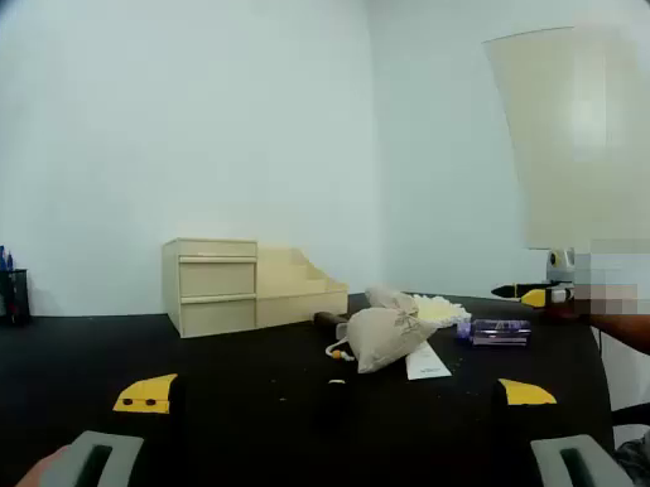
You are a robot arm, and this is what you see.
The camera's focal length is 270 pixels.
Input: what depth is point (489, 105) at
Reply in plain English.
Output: As far as I can tell, point (489, 105) is 66.7 centimeters from the camera.
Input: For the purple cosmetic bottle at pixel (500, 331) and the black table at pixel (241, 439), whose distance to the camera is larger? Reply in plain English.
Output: Of the purple cosmetic bottle at pixel (500, 331) and the black table at pixel (241, 439), the camera is farther from the purple cosmetic bottle.
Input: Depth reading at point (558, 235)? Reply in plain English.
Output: From the lens, point (558, 235) is about 52.8 centimeters away.
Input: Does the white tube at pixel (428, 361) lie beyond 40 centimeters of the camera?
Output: No
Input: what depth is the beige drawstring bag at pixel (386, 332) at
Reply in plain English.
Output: In camera coordinates, the beige drawstring bag at pixel (386, 332) has a depth of 26.6 centimeters.
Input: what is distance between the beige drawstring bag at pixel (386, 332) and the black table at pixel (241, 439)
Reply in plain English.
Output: The 3D distance between the beige drawstring bag at pixel (386, 332) and the black table at pixel (241, 439) comes to 18.3 centimeters.
